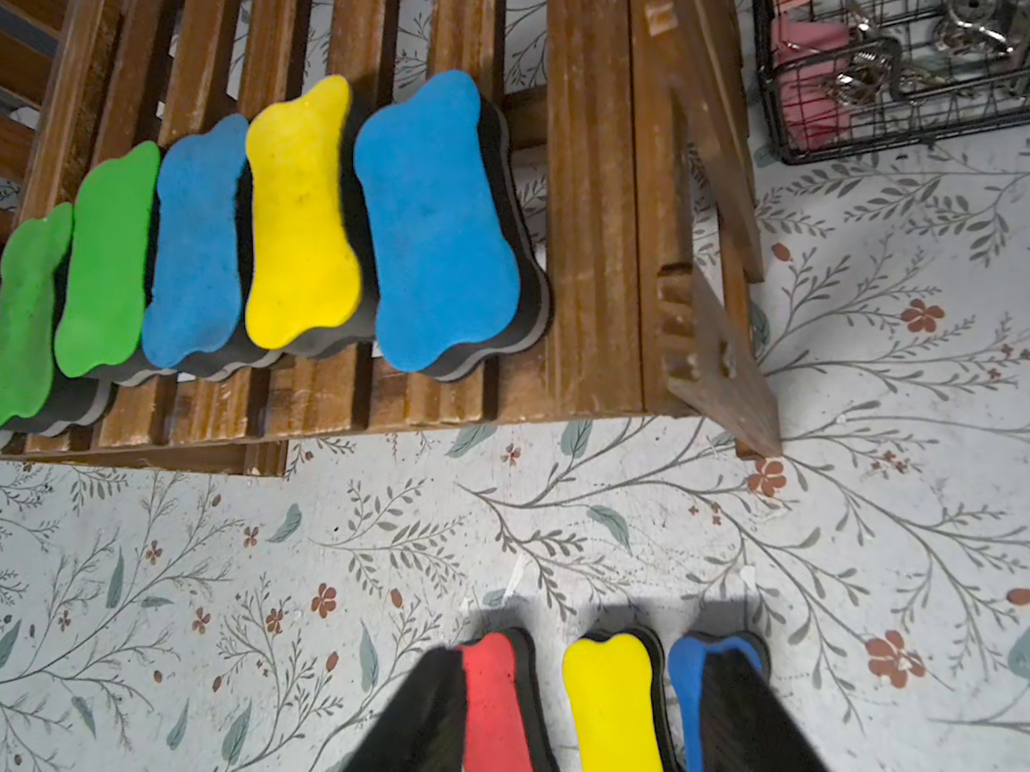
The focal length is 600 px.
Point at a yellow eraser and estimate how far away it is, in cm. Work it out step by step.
Position in the image: (611, 672)
Endpoints: (580, 751), (667, 739)
Size in pixels = √((667 - 580)² + (751 - 739)²) = 88 px
Real size ≈ 3.6 cm
Distance = focal length · real size / size in pixels = 600 · 3.6 / 88 = 24.5 cm
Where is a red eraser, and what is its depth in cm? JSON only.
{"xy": [510, 765], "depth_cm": 25.4}
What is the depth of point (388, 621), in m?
0.315
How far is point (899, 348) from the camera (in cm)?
25.9
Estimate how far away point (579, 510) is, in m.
0.293
